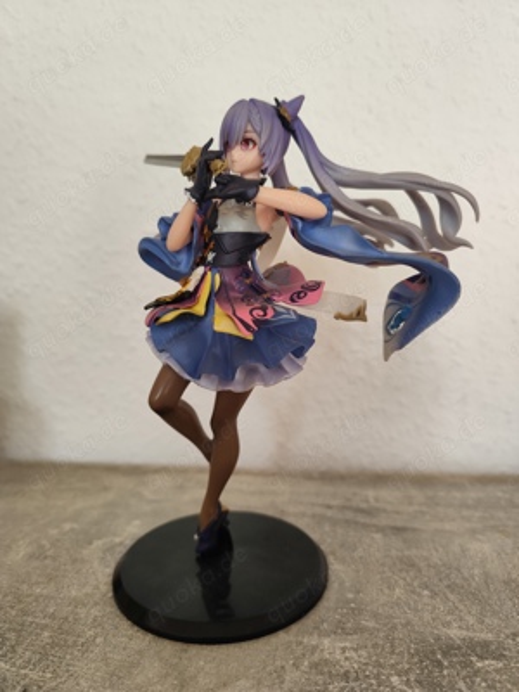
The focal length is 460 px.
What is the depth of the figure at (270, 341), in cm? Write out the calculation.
Opposite edges: (225, 114), (222, 535)
True span ≈ 22.4 cm
Apparent span = √((225 - 222)² + (535 - 114)²) = 421 px
Distance from the camera = focal length · true span / apparent span = 460 · 22.4 / 421 = 24.5 cm
